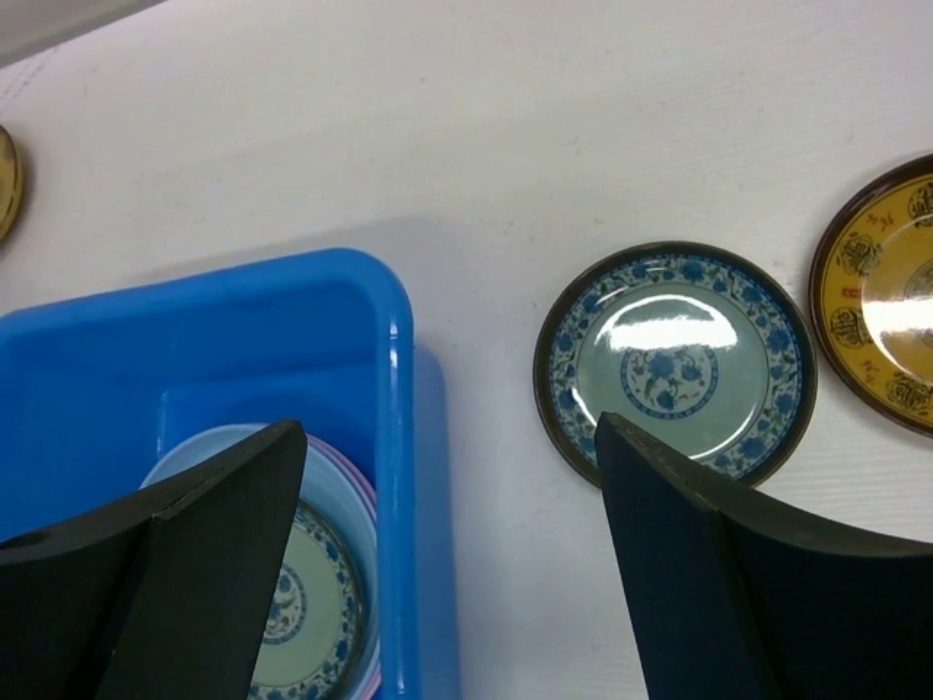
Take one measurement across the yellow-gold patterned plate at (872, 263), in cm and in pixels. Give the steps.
True span ≈ 11.7 cm
Edges: (871, 183), (871, 406)
Span in pixels = 406 - 183 = 223 px
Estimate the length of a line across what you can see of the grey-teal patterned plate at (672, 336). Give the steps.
True span ≈ 14.8 cm
Edges: (535, 365), (813, 360)
Span in pixels = sqrt((813 - 535)^2 + (365 - 360)^2) = 278 px
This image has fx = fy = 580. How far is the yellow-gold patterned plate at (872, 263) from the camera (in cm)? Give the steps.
Distance = focal length * true span / span in pixels = 580 * 11.7 / 223 = 30.4 cm
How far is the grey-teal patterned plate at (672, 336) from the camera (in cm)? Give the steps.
Distance = focal length * true span / span in pixels = 580 * 14.8 / 278 = 30.9 cm
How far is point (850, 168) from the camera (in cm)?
31.7
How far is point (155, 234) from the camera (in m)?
0.495
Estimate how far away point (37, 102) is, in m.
0.583
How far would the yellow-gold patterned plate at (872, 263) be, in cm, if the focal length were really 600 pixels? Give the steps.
Distance = focal length * true span / span in pixels = 600 * 11.7 / 223 = 31.5 cm
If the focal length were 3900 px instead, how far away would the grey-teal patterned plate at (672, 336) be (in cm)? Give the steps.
Distance = focal length * true span / span in pixels = 3900 * 14.8 / 278 = 207.6 cm
